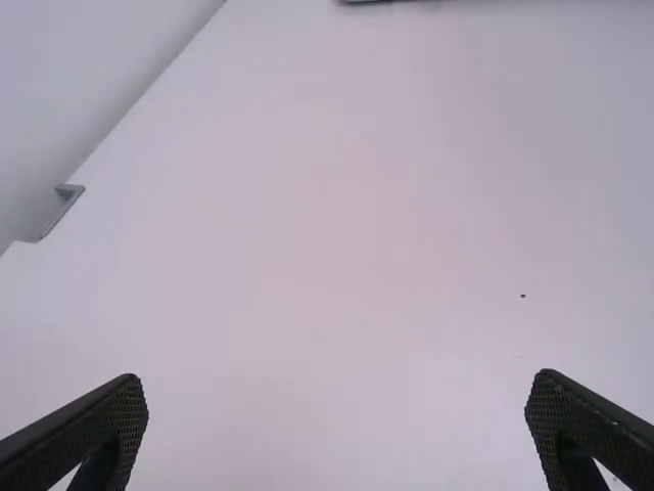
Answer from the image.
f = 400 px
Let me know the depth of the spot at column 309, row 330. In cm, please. It's about 23.2 centimeters away.
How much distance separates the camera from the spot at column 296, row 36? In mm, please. 456 millimeters, roughly.
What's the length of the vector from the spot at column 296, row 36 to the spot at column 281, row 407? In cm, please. Best guess: 41.1 centimeters.
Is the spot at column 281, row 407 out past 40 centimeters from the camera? no
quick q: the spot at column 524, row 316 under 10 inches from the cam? yes
